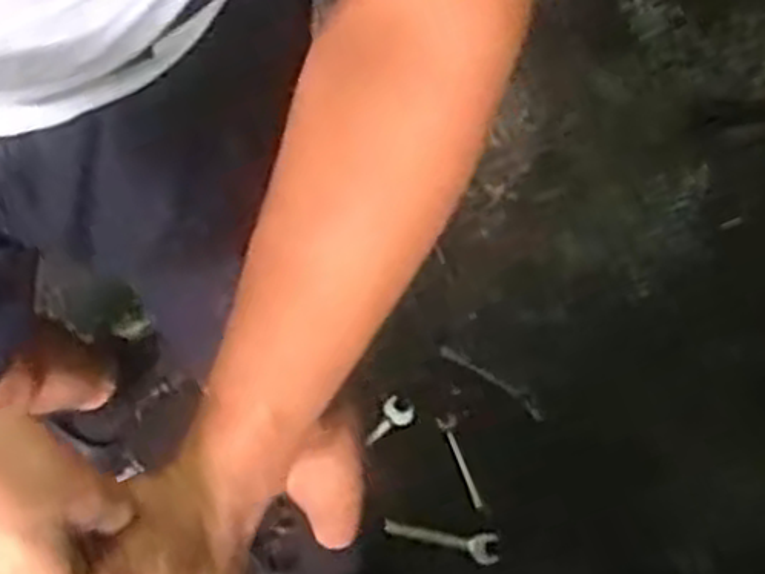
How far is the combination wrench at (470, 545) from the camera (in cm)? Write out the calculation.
Opposite edges: (385, 531), (499, 543)
Real span parallel to the image plane ≈ 14.8 cm
Apparent span = sqrt((499 - 385)^2 + (543 - 531)^2) = 115 px
Focal length ≈ 1050 px
Distance = focal length * real span / apparent span = 1050 * 14.8 / 115 = 135.1 cm
